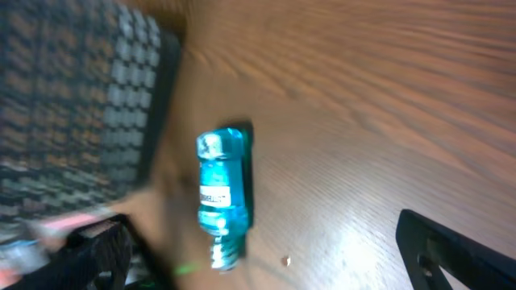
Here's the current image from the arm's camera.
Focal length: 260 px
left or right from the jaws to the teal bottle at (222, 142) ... Left.
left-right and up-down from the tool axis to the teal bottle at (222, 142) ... Left 41 millimetres and down 59 millimetres.
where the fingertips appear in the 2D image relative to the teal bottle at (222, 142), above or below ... Below.
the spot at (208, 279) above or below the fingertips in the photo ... Below.
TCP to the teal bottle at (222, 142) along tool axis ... 219 millimetres.
